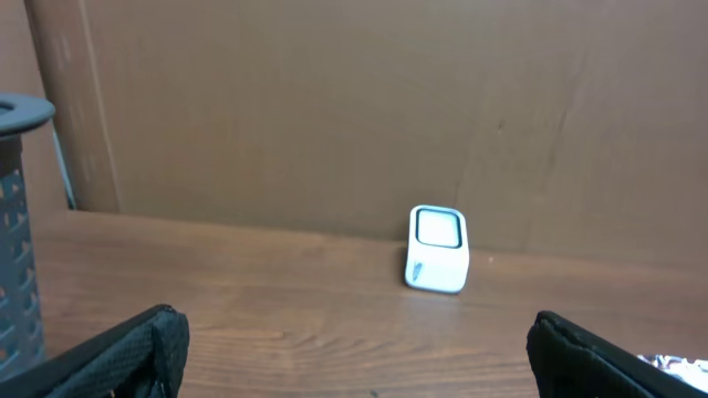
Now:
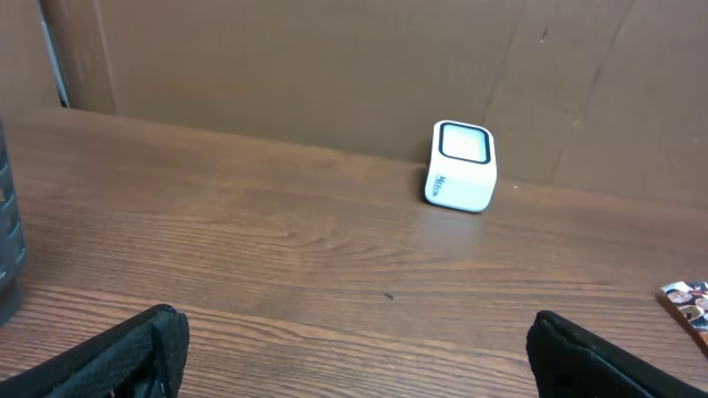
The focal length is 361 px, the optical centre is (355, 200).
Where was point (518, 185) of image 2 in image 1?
[494, 256]
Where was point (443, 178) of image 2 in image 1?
[420, 264]
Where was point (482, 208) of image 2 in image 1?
[459, 289]
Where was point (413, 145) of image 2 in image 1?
[393, 223]
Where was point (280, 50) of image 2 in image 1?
[268, 150]
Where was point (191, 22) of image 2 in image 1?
[188, 130]
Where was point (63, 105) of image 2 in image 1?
[70, 207]
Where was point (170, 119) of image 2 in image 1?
[169, 212]
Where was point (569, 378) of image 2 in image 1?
on the gripper
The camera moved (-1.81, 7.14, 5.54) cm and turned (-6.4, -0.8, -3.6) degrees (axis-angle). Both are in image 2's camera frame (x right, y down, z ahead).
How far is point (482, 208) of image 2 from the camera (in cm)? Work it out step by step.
In image 1: (459, 289)
Lens distortion: small
Without the rotation = (459, 289) rotated by (6.4, 0.8, 3.6) degrees = (458, 254)
Disparity in y = 254 − 208 = 46 px
Pixels from centre = 254 − 200 = 54 px
Depth = (focal length × move down − pixels from centre × move ahead) / disparity = (361 × 7.14 − 54 × 5.54) / 46 = (2577.54 − 299.16) / 46 = 2278.38 / 46 = 49.5 cm
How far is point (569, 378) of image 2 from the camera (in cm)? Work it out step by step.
In image 1: it moves with the camera, so can't triangulate
Depth ≈ 8.0 cm
